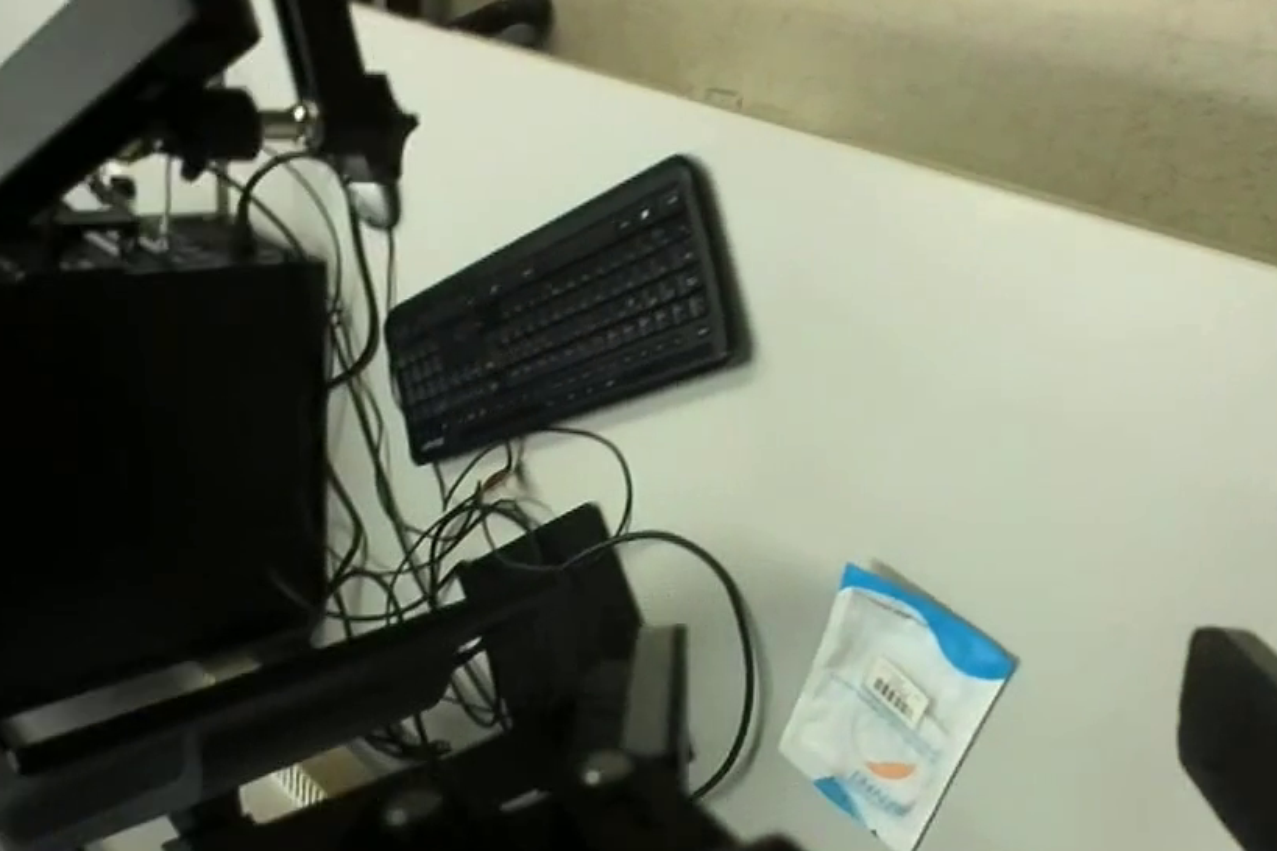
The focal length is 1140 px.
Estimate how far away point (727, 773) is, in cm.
95.0
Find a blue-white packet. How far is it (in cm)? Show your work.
Position in the image: (897, 711)
Endpoints: (811, 665), (968, 752)
Apparent size = √((968 − 811)² + (752 − 665)²) = 179 px
True size ≈ 13.5 cm
Distance from the camera = focal length × true size ÷ apparent size = 1140 × 13.5 ÷ 179 = 86.0 cm
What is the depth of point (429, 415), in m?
1.11
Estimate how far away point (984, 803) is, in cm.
77.5
